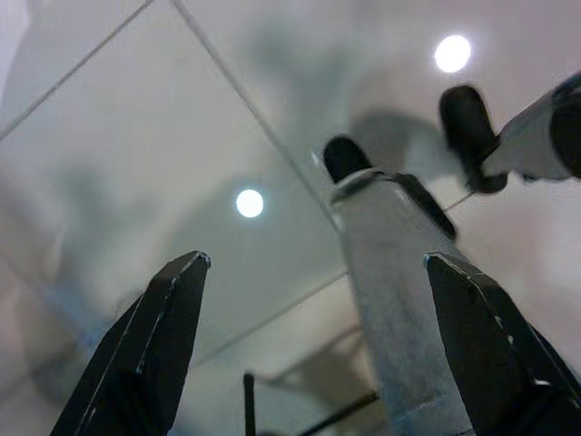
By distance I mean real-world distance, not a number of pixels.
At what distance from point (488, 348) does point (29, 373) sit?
1084 millimetres

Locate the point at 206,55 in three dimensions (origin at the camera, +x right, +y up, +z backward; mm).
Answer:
(-149, 277, -629)

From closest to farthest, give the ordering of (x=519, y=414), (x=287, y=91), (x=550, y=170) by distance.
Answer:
(x=519, y=414) → (x=550, y=170) → (x=287, y=91)

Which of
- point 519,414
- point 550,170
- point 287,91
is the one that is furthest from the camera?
point 287,91

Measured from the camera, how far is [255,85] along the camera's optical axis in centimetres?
62.6

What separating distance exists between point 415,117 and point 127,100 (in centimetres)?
50.5

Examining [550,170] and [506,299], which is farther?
[550,170]

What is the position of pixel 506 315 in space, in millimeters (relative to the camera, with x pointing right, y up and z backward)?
(45, -20, -77)

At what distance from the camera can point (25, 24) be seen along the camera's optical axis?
65.1 centimetres

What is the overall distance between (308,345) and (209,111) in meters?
0.48

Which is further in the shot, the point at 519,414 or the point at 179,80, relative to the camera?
the point at 179,80

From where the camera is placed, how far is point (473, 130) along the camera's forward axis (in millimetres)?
543

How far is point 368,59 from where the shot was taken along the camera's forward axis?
1.968 ft

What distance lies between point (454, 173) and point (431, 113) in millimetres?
110

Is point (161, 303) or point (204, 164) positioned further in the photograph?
point (204, 164)

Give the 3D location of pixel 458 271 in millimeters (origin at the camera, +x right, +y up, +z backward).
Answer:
(42, -14, -95)

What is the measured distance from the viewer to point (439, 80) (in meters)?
0.61

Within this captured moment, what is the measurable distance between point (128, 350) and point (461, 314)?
76mm

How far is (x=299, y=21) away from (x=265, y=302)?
50.2cm

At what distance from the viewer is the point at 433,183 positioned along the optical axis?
641mm

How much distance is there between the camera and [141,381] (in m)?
0.07

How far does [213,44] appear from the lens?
0.62 metres

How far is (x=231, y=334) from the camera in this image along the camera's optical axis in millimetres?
737
